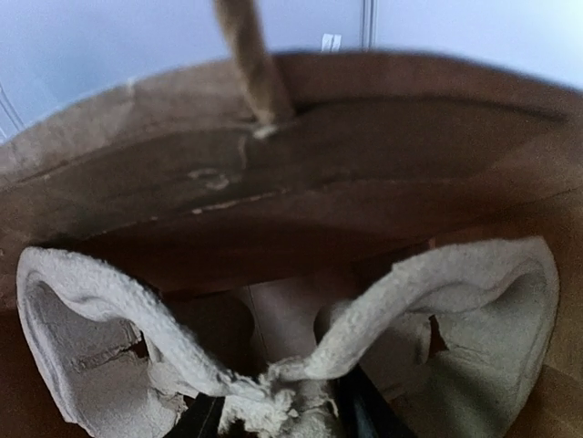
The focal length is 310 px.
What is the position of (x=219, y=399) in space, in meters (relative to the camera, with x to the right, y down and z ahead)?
(-0.017, 0.047, 0.070)

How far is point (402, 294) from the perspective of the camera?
2.31 inches

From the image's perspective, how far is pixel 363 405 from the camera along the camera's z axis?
6.7cm

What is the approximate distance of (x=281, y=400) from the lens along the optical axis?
65mm

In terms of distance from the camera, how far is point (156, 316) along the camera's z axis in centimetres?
6.4

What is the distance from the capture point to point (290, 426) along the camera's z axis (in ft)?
0.213

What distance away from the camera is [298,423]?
0.065 m

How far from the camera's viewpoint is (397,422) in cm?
5.8

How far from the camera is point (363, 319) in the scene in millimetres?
59

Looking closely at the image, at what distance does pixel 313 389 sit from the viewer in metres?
0.067
